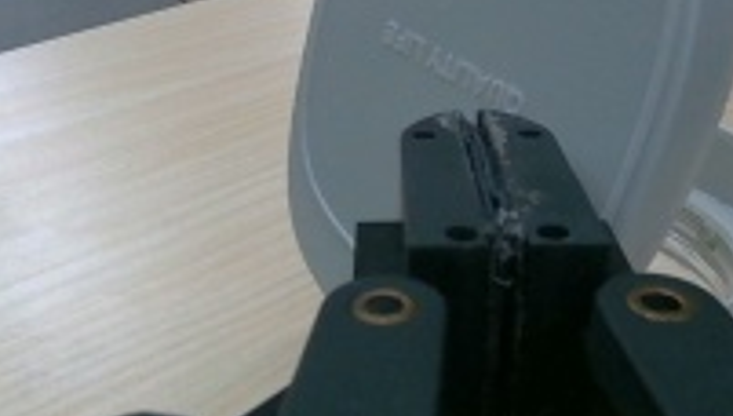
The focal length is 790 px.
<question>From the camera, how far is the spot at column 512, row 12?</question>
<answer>About 0.131 metres</answer>
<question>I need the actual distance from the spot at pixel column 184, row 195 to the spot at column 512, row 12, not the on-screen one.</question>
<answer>About 0.244 metres</answer>
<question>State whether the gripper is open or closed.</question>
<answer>Closed or nearly closed.</answer>
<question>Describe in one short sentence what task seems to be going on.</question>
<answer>The robot seems to be handling or reaching for a translucent plastic item on a wooden table.</answer>
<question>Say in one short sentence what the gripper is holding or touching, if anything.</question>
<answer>Nothing is clearly held between the jaws, though their tips are over a translucent grey plastic item and may be touching it.</answer>
